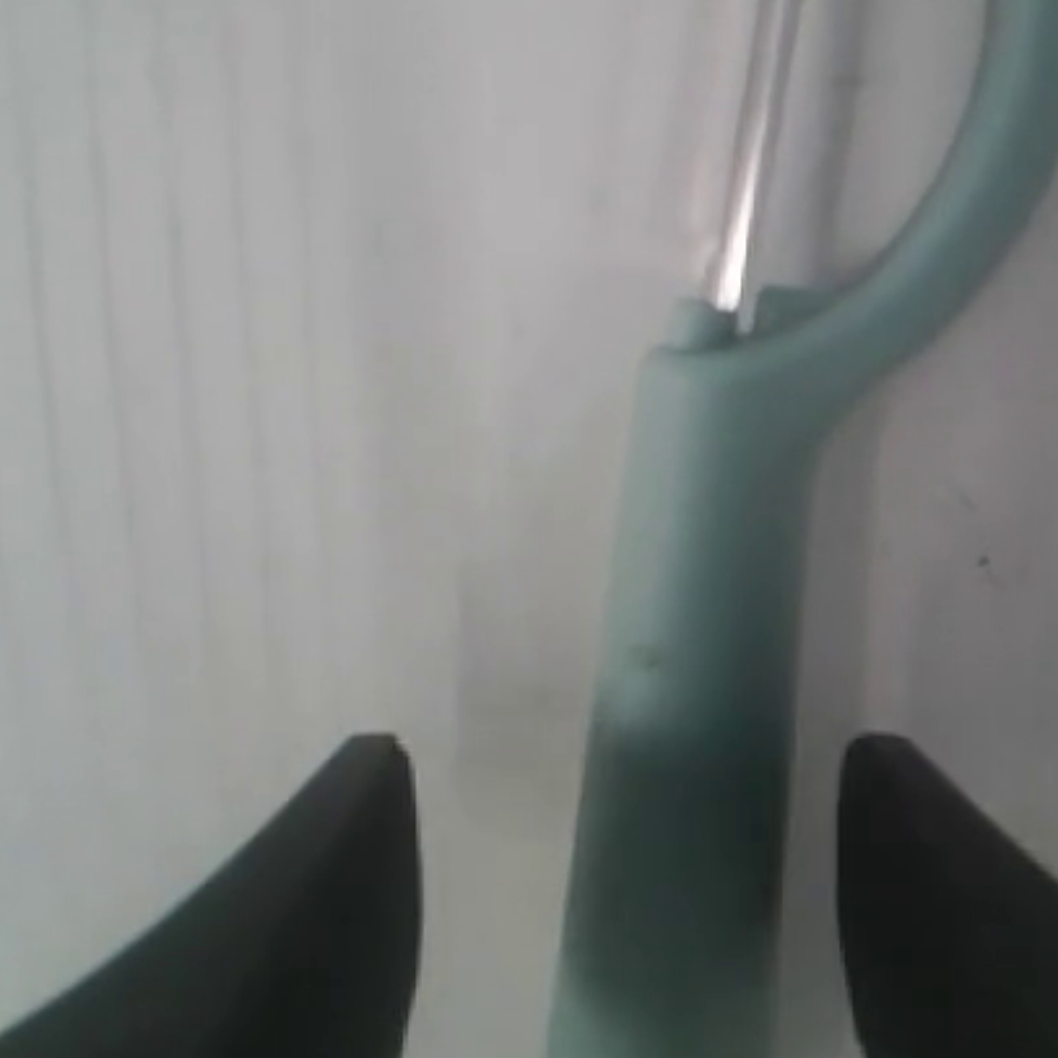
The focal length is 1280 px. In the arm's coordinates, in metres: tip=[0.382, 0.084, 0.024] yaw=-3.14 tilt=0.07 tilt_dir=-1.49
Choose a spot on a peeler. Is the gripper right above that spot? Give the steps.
Peeler: at (687, 684)
Where the gripper would land: (634, 855)
Error right in the picture ≈ 0.004 m
Error up in the picture ≈ 0.017 m
Picture right, in the arm's axes = (cos(yaw), sin(yaw)) = (cos(-3.14), sin(-3.14)) = (-1.000, -0.002)
Picture up, in the arm's axes = (-sin(yaw), cos(yaw)) = (0.002, -1.000)
Move = error right × picture right + error up × picture up = 0.004 × (-1.000, -0.002) + 0.017 × (0.002, -1.000) = (-0.004, -0.017) m
New position = tip + move = (0.382, 0.084) + (-0.004, -0.017) = (0.378, 0.067) m
Length of the move = √((-0.004)² + (-0.017)²) = 0.017 m
Lined up (within 0.02 m)? 0.017 < 0.02, so yes
